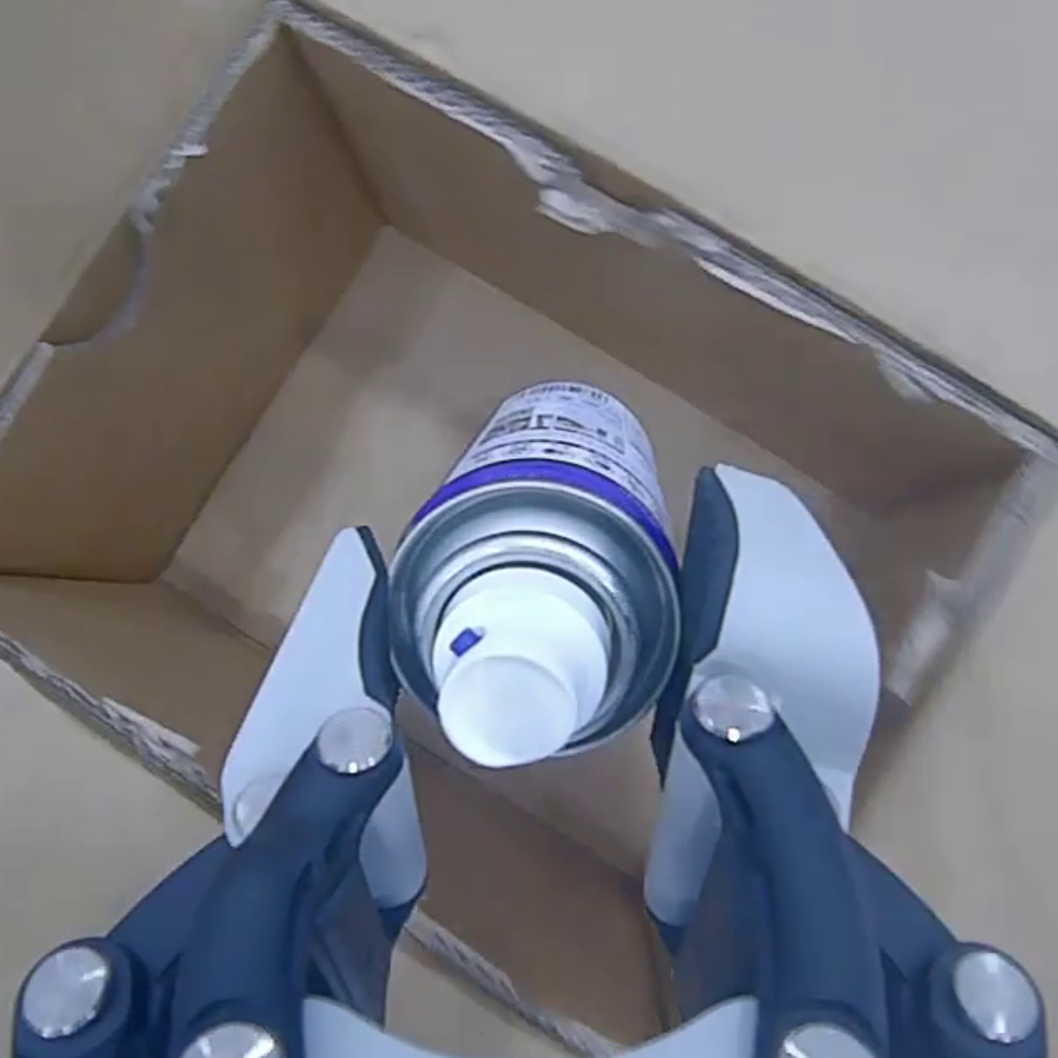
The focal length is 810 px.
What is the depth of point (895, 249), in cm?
25.0
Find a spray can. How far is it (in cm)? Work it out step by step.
Position in the image: (541, 556)
Edges: (390, 606), (674, 543)
Size in pixels = sqrt((674 - 390)^2 + (606 - 543)^2) = 291 px
True size: about 3.8 cm
Depth = focal length * true size / size in pixels = 810 * 3.8 / 291 = 10.6 cm
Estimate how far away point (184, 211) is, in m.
0.290
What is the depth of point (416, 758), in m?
0.375
